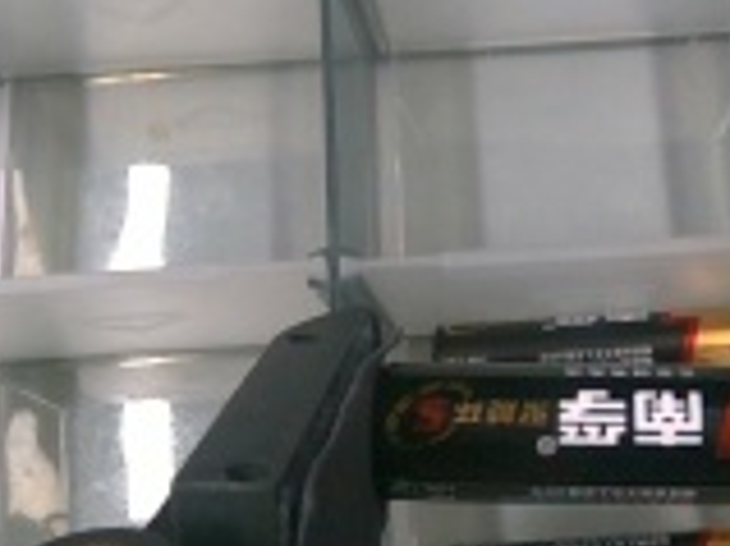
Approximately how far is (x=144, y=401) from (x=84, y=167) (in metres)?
0.041

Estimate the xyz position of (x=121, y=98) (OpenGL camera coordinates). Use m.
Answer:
(-0.039, 0.029, -0.178)

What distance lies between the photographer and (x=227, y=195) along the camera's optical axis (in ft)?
0.561

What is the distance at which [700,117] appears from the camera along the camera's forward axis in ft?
0.524

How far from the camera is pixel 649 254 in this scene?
11.4 centimetres

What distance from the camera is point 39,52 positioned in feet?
0.564

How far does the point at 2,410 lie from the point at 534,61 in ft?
0.336

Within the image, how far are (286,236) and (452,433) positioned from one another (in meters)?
0.089

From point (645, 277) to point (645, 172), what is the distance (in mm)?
42

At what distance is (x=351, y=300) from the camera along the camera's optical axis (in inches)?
4.91

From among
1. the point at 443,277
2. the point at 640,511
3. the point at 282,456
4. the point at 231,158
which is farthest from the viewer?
the point at 231,158

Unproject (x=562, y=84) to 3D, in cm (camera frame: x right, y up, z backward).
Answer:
(3.3, 3.1, -16.5)

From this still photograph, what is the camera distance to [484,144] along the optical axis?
165 millimetres

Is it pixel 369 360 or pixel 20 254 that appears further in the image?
pixel 20 254

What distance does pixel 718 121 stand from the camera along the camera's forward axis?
159mm

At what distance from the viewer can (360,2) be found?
154 millimetres

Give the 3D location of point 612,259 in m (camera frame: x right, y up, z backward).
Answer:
(0.029, 0.002, -0.115)

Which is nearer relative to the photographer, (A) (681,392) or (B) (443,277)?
(A) (681,392)

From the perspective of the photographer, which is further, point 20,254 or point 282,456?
point 20,254

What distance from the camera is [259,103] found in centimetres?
17.4

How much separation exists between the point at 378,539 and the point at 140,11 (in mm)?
100

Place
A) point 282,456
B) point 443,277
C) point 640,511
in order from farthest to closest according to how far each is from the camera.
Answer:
1. point 640,511
2. point 443,277
3. point 282,456
